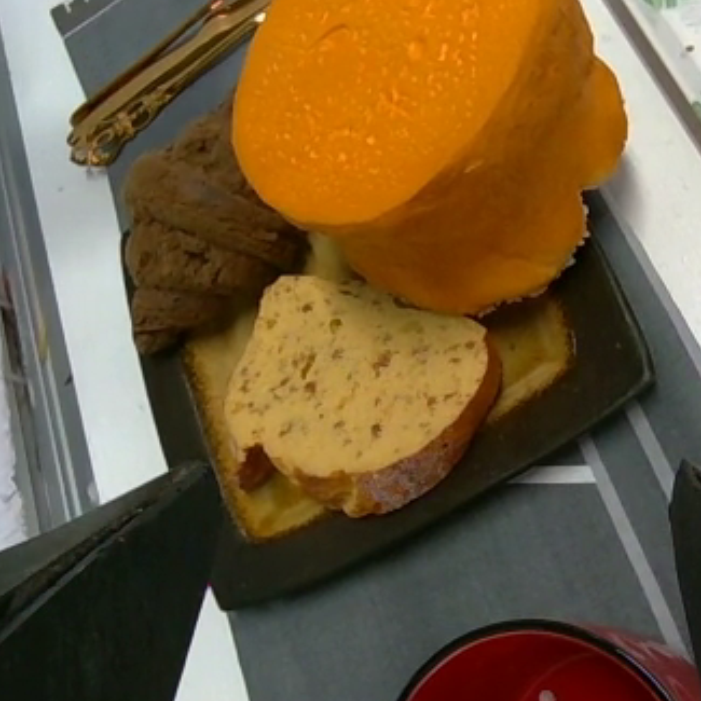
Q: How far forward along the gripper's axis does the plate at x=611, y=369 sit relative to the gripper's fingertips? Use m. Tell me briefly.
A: 0.108 m ahead.
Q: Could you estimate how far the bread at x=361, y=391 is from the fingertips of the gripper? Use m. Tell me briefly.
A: About 0.164 m from the bread at x=361, y=391.
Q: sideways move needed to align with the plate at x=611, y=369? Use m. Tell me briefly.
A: 0.051 m to the right or so.
